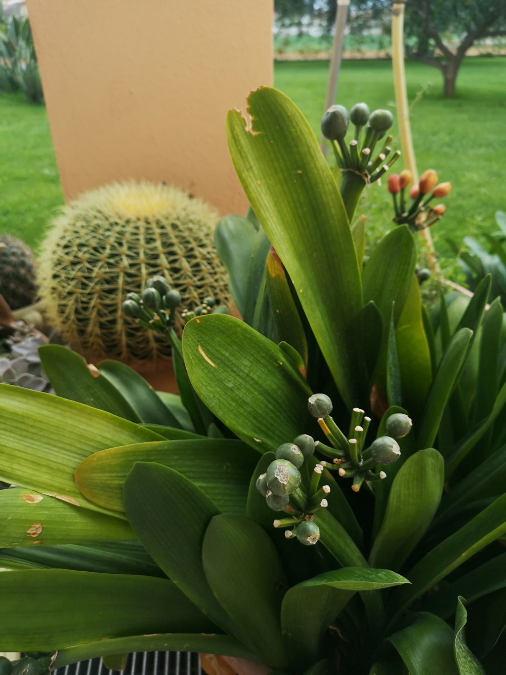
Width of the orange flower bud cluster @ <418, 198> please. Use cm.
about 7.3 centimeters
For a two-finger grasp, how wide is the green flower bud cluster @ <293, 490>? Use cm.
about 5.5 centimeters
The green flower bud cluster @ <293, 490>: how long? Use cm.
about 8.3 centimeters
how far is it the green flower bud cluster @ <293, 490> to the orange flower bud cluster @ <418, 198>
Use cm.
about 45.4 centimeters
